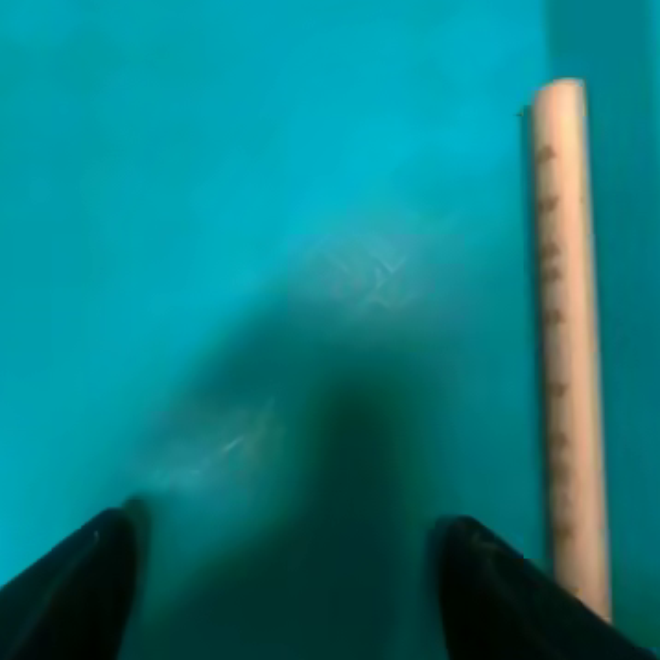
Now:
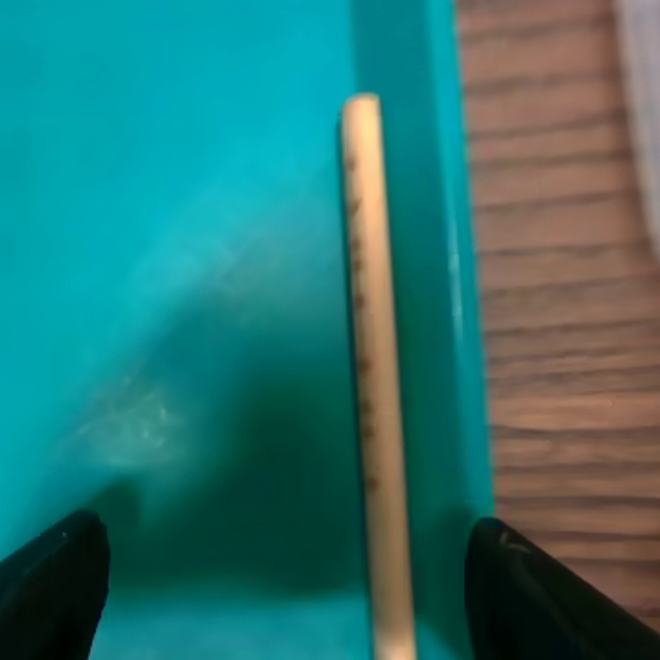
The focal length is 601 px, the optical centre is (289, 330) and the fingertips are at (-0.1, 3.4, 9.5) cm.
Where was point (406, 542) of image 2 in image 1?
[608, 605]
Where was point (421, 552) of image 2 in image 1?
[628, 620]
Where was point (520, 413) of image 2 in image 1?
out of view
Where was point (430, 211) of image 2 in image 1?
[646, 212]
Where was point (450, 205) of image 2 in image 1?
out of view
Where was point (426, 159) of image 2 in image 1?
[643, 152]
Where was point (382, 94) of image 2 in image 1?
[587, 79]
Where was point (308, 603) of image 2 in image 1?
out of view
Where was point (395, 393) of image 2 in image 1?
[597, 425]
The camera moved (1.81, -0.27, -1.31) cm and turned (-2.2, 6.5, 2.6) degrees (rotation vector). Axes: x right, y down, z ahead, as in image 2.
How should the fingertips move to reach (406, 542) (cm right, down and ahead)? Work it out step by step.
In image 1: (608, 605)
Lens distortion: small
Without the rotation = (608, 605) rotated by (2.2, -6.5, -2.6) degrees = (532, 552)
Shift in x = 532 - 406 = 126 px
Pixels from centre = 532 - 289 = 243 px
Depth = (focal length × move right - pixels from centre × move ahead) / shift = (601 × 1.81 - 243 × (-1.31)) / 126 = (1087.81 - (-318.33)) / 126 = 1406.14 / 126 = 11.2 cm
Right of the camera = (x - centre x) × depth / focal length = (406 - 289) × 11.2 / 601 = 2.2 cm
Down from the camera = (y - centre y) × depth / focal length = (542 - 330) × 11.2 / 601 = 4.0 cm
From the fingertips = (right, down, depth) - fingertips = (2.2, 4.0, 11.2) - (-0.1, 3.4, 9.5) = (2.3, 0.6, 1.7) cm
Between the fingers? maybe
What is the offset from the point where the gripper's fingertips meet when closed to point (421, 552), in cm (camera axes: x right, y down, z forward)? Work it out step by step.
In image 1: (628, 620)
Lens distortion: small
Without the rotation = (628, 620) rotated by (2.2, -6.5, -2.6) degrees = (550, 564)
Shift in x = 550 - 421 = 129 px
Pixels from centre = 550 - 289 = 261 px
Depth = (focal length × move right - pixels from centre × move ahead) / shift = (601 × 1.81 - 261 × (-1.31)) / 129 = (1087.81 - (-341.91)) / 129 = 1429.72 / 129 = 11.1 cm
Right of the camera = (x - centre x) × depth / focal length = (421 - 289) × 11.1 / 601 = 2.4 cm
Down from the camera = (y - centre y) × depth / focal length = (552 - 330) × 11.1 / 601 = 4.1 cm
From the fingertips = (right, down, depth) - fingertips = (2.4, 4.1, 11.1) - (-0.1, 3.4, 9.5) = (2.5, 0.7, 1.6) cm
Between the fingers? maybe
